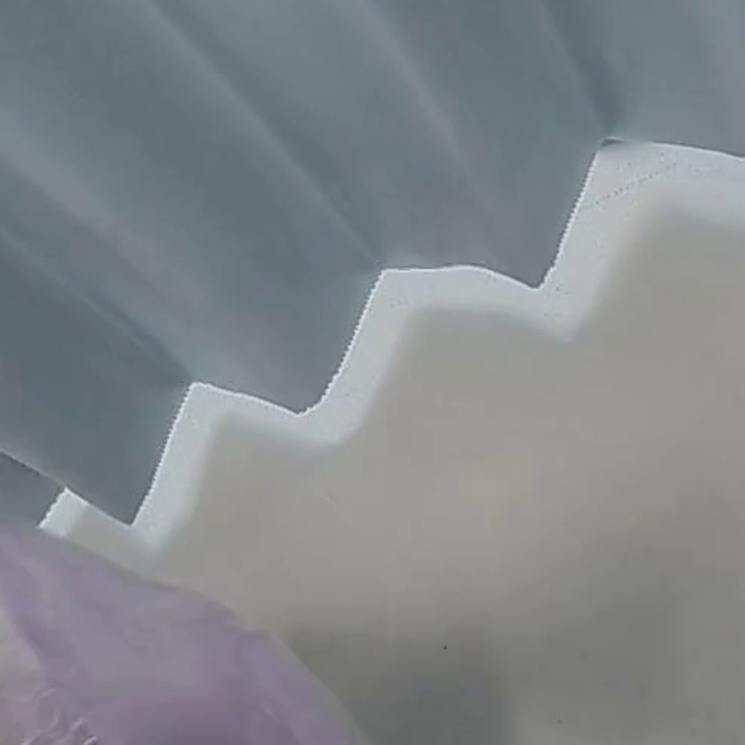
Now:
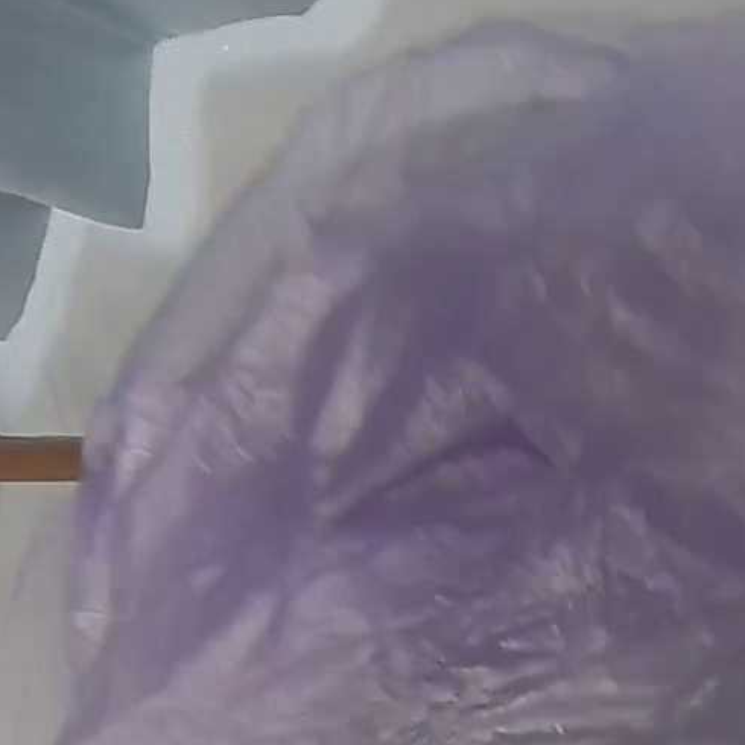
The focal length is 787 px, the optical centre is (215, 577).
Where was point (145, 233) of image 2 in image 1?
[132, 528]
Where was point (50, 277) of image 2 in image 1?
[48, 534]
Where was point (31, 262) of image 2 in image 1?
[36, 518]
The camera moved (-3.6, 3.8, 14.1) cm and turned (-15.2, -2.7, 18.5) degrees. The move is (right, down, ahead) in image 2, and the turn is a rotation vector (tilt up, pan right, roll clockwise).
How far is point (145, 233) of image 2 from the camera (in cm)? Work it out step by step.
Same point in image 1: (132, 528)
Lens distortion: too large to triangulate
Depth ≈ 56.4 cm
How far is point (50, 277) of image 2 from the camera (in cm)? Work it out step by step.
Same point in image 1: (48, 534)
Lens distortion: too large to triangulate
Depth ≈ 65.2 cm
